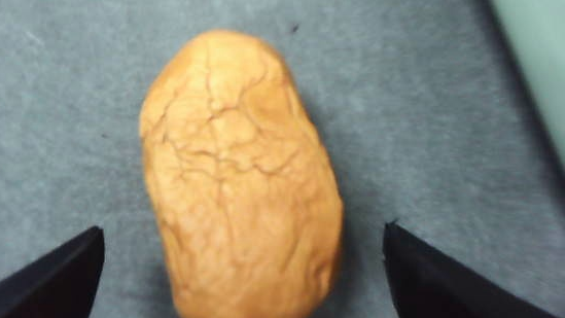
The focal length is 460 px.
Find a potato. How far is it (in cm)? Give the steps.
Location: (239, 176)
Endpoints: (156, 213), (331, 172)
Size in pixels = sqrt((331 - 156)^2 + (213 - 172)^2) = 180 px
Actual size: about 4.5 cm
Depth = focal length * actual size / size in pixels = 460 * 4.5 / 180 = 11.5 cm
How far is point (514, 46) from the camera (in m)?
0.161
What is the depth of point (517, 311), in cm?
7.9
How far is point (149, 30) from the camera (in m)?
0.181
